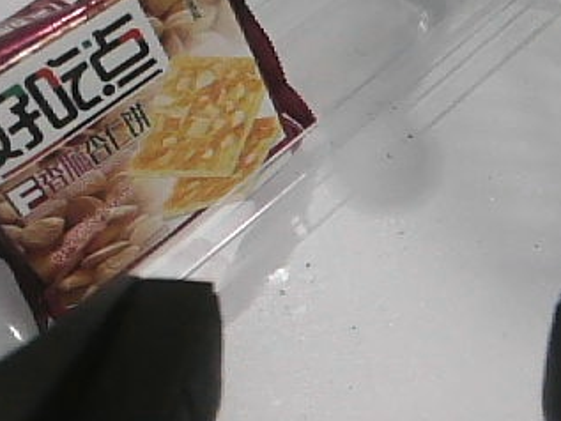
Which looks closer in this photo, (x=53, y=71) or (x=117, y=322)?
(x=117, y=322)

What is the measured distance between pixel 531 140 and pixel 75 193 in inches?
8.44

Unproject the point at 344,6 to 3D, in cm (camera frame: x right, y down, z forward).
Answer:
(3.5, -11.3, 47.4)

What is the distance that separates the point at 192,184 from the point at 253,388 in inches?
3.50

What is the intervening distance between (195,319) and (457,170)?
319mm

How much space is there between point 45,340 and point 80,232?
26.0 centimetres

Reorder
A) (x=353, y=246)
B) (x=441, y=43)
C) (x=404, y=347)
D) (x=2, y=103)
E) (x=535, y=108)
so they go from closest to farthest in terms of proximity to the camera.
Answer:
(x=2, y=103), (x=404, y=347), (x=353, y=246), (x=535, y=108), (x=441, y=43)

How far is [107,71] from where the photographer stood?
1.081ft

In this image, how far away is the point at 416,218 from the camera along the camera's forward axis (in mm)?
401

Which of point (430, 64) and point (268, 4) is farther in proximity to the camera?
point (268, 4)

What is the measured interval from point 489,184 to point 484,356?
8.6cm

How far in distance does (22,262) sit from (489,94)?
0.233 metres

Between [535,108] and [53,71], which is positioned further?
[535,108]

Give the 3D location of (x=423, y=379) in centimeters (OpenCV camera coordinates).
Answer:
(5.9, 7.0, 36.2)

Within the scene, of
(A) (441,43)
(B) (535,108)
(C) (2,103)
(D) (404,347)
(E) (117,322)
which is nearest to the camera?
(E) (117,322)

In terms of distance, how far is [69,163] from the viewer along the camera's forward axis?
1.105ft

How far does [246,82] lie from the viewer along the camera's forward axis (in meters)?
0.373

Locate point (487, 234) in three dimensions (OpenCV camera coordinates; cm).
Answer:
(9.5, 1.1, 39.2)

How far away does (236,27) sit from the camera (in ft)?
1.177

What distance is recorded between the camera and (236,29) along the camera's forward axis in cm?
35.9

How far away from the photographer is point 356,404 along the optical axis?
0.360 meters

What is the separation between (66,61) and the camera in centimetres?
31.9

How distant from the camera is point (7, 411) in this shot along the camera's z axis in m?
0.085
